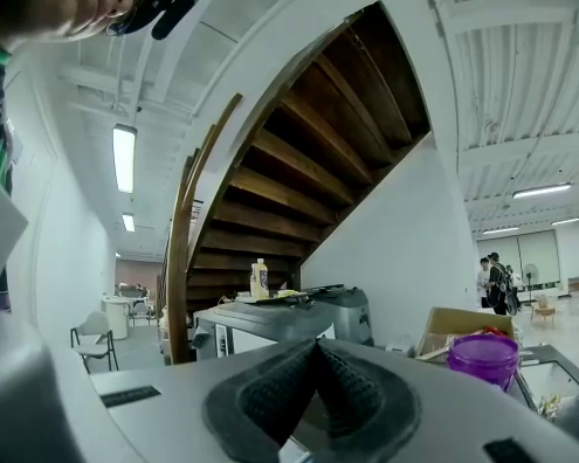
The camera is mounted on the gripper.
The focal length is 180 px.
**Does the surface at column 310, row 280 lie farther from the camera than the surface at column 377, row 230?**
Yes

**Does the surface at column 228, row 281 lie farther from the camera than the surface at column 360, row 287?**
Yes

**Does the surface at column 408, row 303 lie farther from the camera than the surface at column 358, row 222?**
No

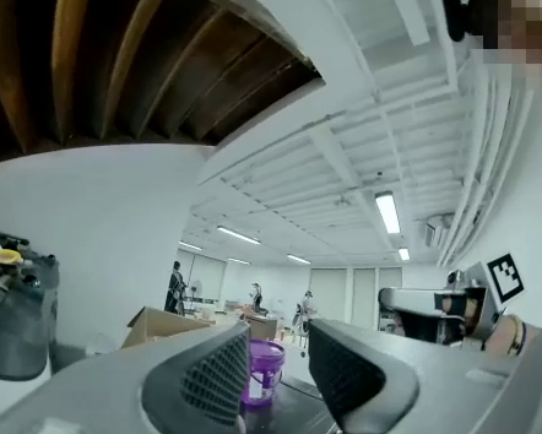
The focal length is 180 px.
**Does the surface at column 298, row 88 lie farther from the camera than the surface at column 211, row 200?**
No

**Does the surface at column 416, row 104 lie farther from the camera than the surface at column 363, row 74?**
Yes

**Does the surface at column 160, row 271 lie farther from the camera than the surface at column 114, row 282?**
Yes

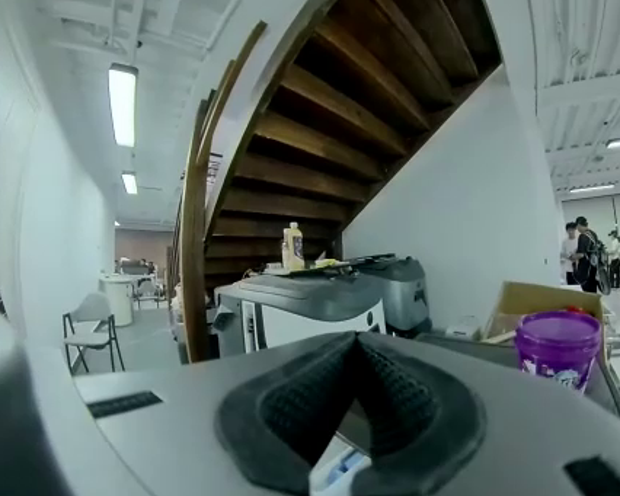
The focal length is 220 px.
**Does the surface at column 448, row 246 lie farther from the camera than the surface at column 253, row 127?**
Yes

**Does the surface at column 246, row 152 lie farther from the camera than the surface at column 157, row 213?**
No

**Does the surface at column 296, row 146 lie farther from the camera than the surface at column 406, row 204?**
No

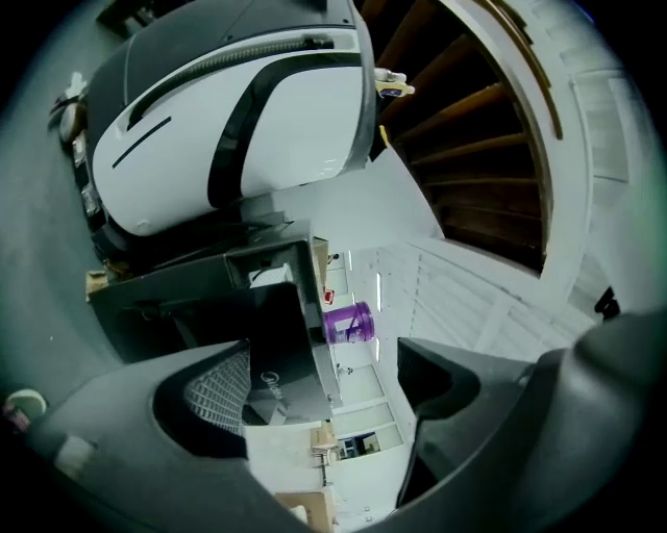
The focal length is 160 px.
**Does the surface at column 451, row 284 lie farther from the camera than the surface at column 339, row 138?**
Yes

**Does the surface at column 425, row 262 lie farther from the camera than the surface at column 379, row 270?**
No

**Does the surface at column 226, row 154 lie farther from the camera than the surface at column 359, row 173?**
No

